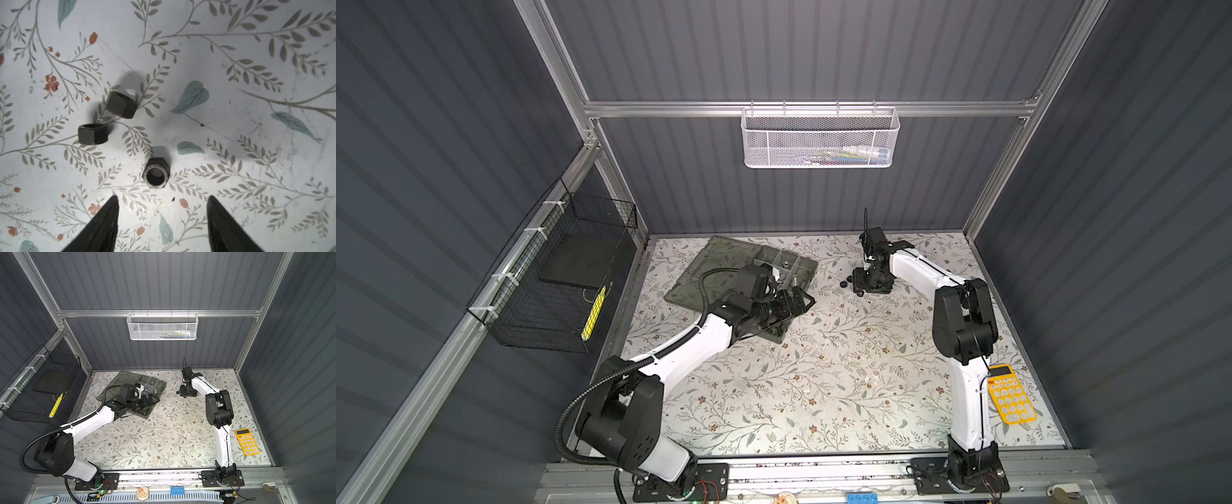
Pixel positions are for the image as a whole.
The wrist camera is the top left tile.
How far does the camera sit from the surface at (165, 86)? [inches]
Depth: 4.4 in.
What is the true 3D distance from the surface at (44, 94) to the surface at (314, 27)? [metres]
About 0.213 m apart.
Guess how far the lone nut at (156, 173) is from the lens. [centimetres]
I'd estimate 12.4 cm.
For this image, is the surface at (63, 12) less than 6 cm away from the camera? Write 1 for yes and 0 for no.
0
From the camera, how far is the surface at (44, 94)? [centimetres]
That's 11.8 cm.
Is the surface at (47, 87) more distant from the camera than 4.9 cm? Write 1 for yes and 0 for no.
1
